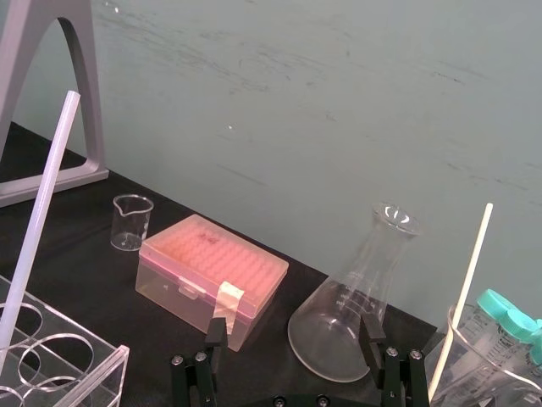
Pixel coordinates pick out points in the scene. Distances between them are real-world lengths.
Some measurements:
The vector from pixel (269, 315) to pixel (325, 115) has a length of 418 millimeters.
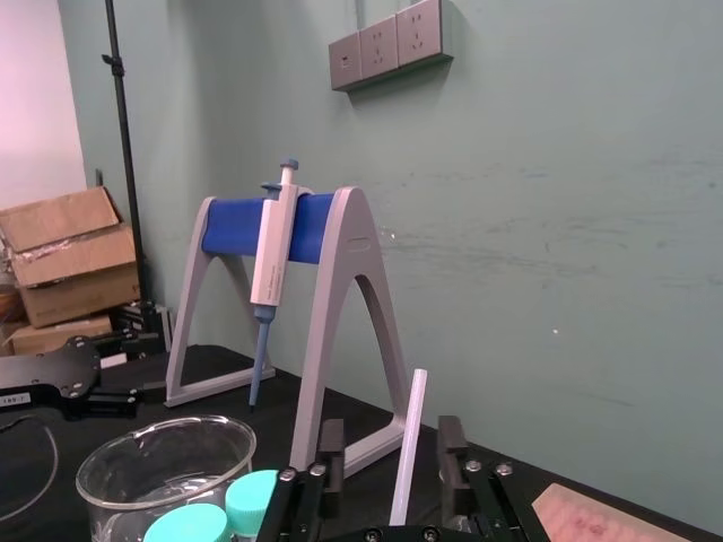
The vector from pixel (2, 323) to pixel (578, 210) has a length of 2146 millimeters.
